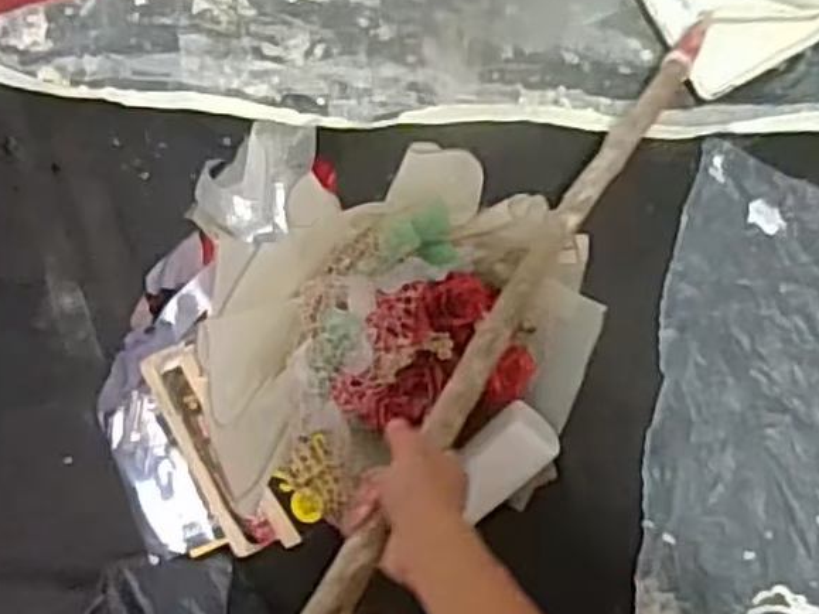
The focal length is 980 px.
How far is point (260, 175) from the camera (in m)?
1.194
